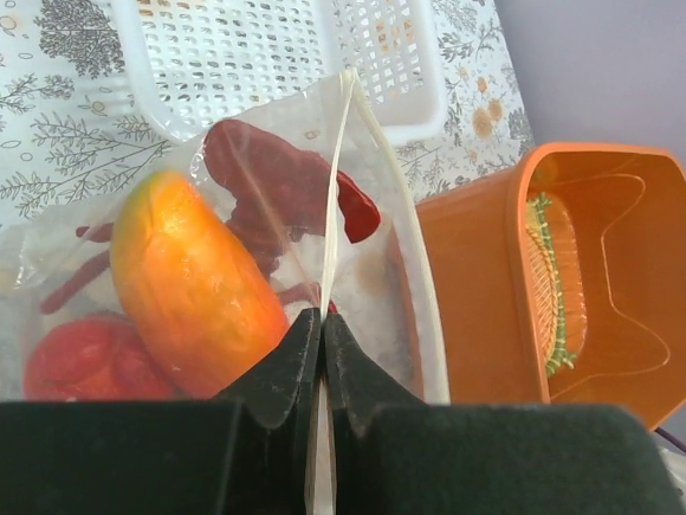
Input: Between the surface at (500, 39) and the surface at (36, 51), what's the distance, in inches? Leave out the unit.
Output: 22.8
Input: Between the surface at (344, 307) and the surface at (647, 368), what's closest to the camera?
Output: surface at (344, 307)
Input: Which one is deeper in the image, the surface at (492, 19) or the surface at (107, 200)?
Output: surface at (492, 19)
Input: From the viewpoint of this shot, is the surface at (36, 51) under 20 inches away?
Output: Yes
Input: Is the surface at (187, 190) less than 10 inches out from the lens?
Output: Yes
Input: Less than 10 inches between the lens and the surface at (500, 39)?
Output: No
Input: In the actual world, the surface at (492, 19) is how far from the surface at (187, 190), in inches? Leave out the unit.
Output: 24.0
